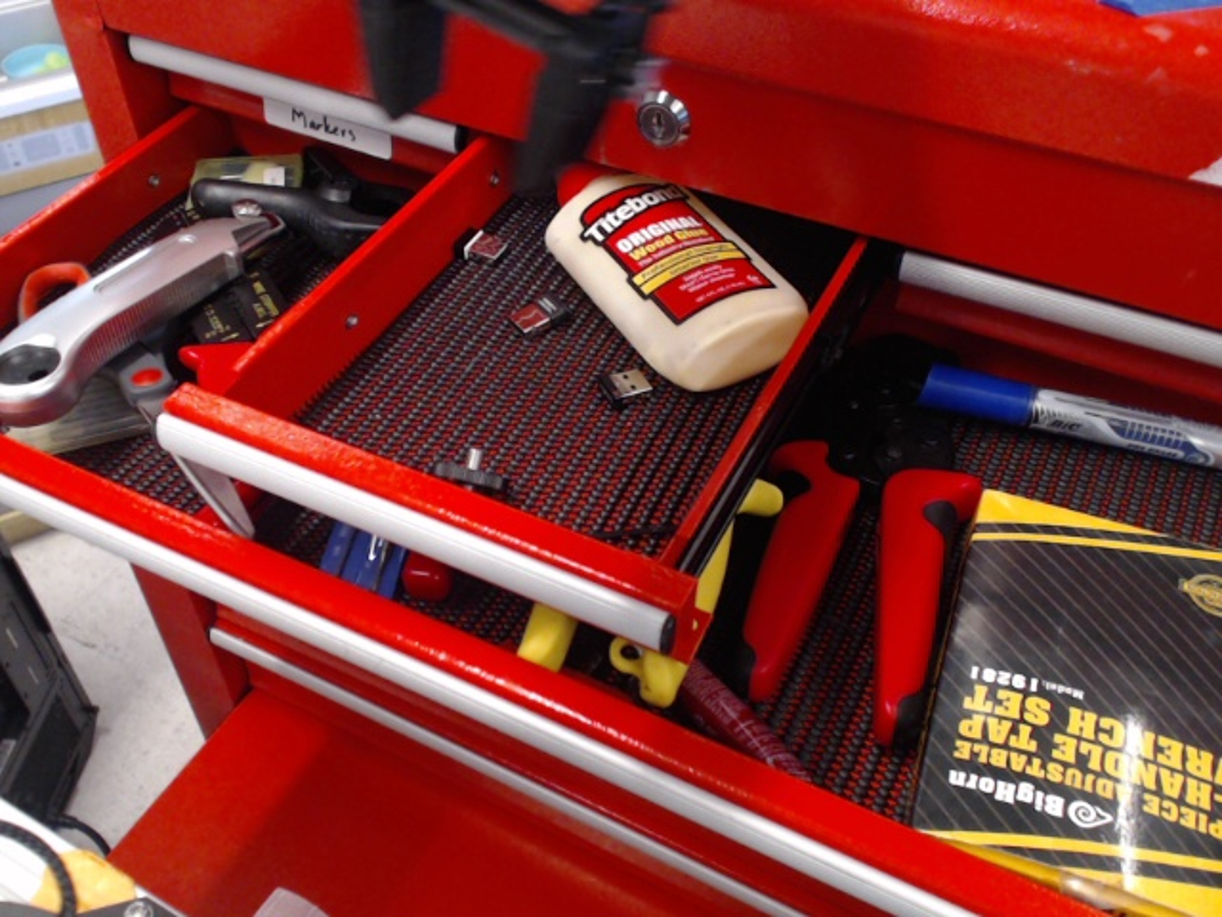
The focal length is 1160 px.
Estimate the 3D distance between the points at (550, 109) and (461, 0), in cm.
4.0
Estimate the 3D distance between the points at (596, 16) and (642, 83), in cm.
2.0
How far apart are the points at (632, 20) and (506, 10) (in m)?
0.037
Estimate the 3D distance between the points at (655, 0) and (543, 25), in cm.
3.4
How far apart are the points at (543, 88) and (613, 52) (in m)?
0.020
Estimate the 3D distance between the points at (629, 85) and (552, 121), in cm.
2.3
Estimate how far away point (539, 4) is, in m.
0.309
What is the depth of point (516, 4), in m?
0.307
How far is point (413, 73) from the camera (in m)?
0.342
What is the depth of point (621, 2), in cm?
28.4
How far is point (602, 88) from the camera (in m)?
0.305
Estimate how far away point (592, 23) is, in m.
0.294
